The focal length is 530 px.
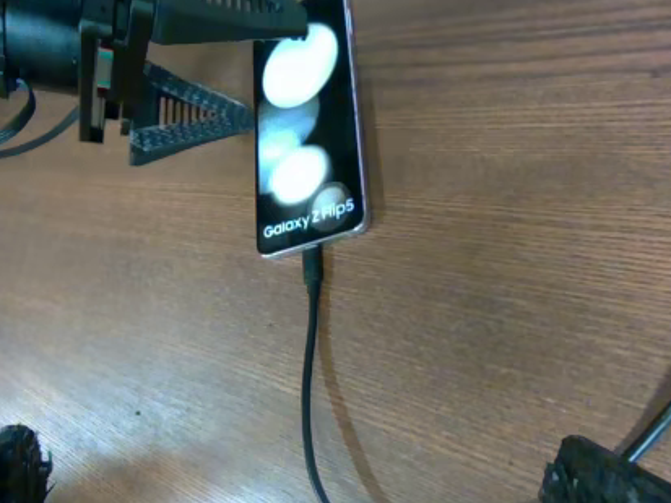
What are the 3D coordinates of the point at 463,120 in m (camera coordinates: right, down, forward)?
(0.062, -0.064, 0.263)

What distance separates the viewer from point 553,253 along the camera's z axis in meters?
0.224

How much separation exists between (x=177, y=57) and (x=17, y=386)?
0.300 m

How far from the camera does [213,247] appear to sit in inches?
13.12

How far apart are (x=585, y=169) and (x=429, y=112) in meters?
0.083

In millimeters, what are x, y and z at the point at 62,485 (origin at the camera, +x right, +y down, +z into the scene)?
(-191, 164, 350)

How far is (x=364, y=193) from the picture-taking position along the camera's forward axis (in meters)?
0.277

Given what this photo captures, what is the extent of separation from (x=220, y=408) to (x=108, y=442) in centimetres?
10.3

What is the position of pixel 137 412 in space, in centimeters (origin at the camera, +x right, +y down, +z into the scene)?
(-12.8, 10.4, 32.9)

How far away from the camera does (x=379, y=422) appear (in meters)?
0.243

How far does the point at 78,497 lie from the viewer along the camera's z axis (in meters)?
0.338

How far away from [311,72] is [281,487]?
234 mm

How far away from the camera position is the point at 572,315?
8.40 inches

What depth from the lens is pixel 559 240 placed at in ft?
0.735

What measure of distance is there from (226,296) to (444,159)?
0.488ft

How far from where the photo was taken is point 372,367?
0.827 ft

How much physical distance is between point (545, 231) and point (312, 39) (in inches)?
7.33

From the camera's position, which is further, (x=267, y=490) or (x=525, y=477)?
(x=267, y=490)

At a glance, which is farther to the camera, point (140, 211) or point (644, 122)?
point (140, 211)

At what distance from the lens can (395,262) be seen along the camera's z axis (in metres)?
0.261

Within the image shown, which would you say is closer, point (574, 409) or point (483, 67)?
point (574, 409)

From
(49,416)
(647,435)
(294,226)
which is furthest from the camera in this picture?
(49,416)

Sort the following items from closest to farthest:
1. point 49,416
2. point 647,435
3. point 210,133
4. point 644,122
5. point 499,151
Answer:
point 647,435, point 644,122, point 499,151, point 210,133, point 49,416
